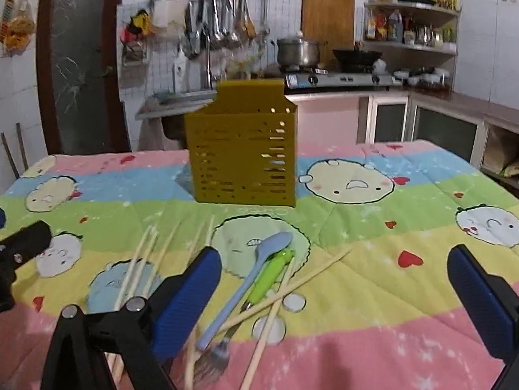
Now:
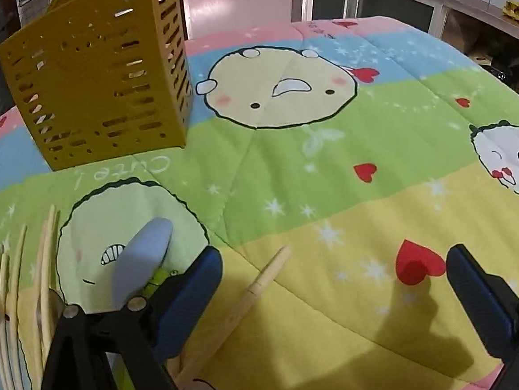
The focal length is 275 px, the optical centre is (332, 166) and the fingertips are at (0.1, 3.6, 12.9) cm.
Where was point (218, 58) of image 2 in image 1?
[312, 162]
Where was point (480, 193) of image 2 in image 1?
[452, 237]
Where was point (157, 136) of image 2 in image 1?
[280, 198]
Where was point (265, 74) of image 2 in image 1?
[342, 176]
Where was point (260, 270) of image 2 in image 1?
[333, 255]
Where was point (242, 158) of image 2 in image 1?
[329, 214]
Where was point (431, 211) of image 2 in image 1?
[421, 241]
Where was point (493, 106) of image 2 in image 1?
[478, 196]
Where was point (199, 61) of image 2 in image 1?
[300, 162]
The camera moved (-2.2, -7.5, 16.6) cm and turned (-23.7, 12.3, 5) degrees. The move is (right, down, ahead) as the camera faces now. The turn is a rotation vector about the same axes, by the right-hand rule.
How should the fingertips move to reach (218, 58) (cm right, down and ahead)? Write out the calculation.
In image 1: (312, 162)
Lens distortion: too large to triangulate
Depth by eye ≈ 26.3 cm
Right of the camera ≈ -12.4 cm
Down from the camera ≈ -11.7 cm
From the fingertips = (right, down, depth) − fingertips = (-12.4, -11.7, 26.3) − (0.1, 3.6, 12.9) = (-12.5, -15.3, 13.4) cm
Between the fingers? no
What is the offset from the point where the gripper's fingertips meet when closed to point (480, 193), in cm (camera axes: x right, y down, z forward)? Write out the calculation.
In image 1: (452, 237)
Lens distortion: large, but it has little effect on this depth
Corrected for the turn = (452, 237) rotated by (23.7, -12.3, -5) degrees = (386, 113)
Disparity in x = 386 − 480 = -94 px
Pixels from centre = 386 − 332 = 54 px
Depth = (focal length × move right − pixels from centre × move ahead) / disparity = (275 × (-2.2) − 54 × 16.6) / (-94) = (-605 − 896.4) / (-94) = -1501.4 / (-94) = 16.0 cm
Right of the camera ≈ 9.6 cm
Down from the camera ≈ 1.8 cm
From the fingertips = (right, down, depth) − fingertips = (9.6, 1.8, 16.0) − (0.1, 3.6, 12.9) = (9.5, -1.8, 3.1) cm
Between the fingers? no
